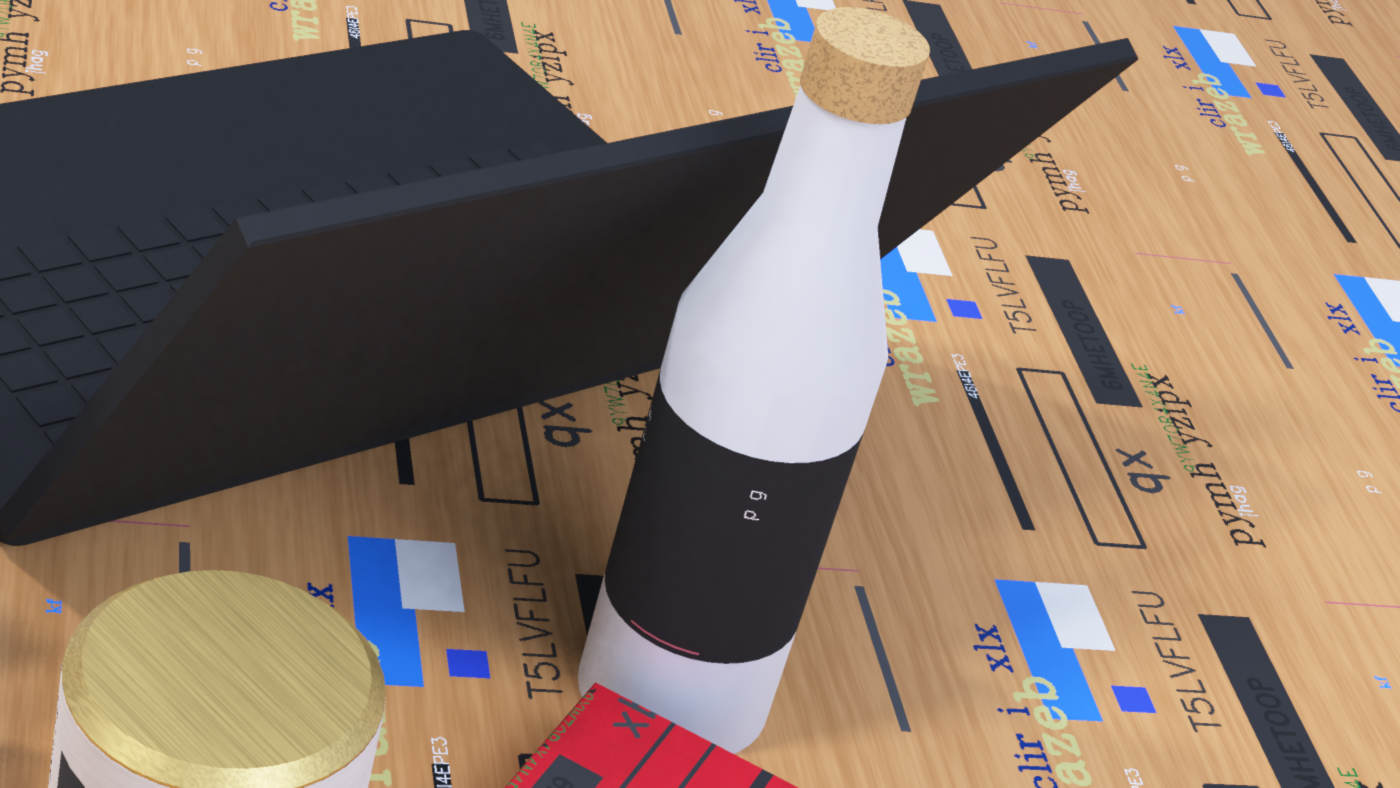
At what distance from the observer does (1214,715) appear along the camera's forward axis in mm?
814

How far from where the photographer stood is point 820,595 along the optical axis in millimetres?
817

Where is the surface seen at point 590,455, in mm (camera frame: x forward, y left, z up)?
(849, 38, -21)

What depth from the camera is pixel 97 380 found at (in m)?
0.799

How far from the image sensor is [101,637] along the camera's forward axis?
56.6cm

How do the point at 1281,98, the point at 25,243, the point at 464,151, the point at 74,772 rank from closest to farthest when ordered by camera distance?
the point at 74,772, the point at 25,243, the point at 464,151, the point at 1281,98

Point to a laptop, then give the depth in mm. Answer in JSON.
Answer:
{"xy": [379, 268], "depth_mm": 644}

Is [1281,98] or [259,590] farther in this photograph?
[1281,98]

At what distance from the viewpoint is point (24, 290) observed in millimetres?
828

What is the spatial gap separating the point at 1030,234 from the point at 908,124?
0.317m

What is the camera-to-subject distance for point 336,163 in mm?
940

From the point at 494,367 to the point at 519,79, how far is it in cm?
25.9

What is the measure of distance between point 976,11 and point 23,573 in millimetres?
629

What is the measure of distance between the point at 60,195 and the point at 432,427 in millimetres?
166

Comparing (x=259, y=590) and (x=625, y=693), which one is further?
(x=625, y=693)

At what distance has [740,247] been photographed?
0.661 meters

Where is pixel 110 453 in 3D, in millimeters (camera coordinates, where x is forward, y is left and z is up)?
(698, 167, -17)

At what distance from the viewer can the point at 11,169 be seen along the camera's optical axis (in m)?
0.886
